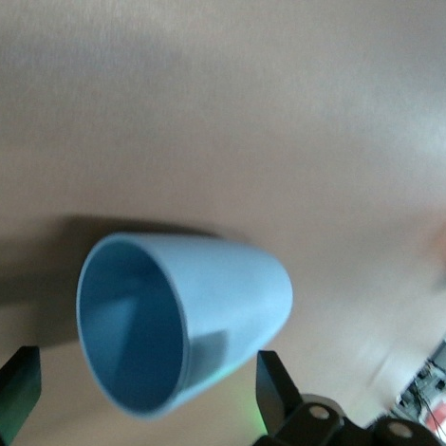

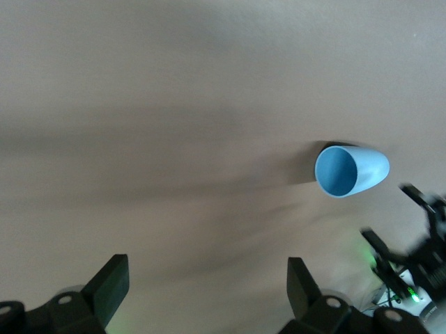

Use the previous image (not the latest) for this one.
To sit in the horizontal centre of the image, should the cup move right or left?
right

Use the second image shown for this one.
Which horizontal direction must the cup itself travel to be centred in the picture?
left

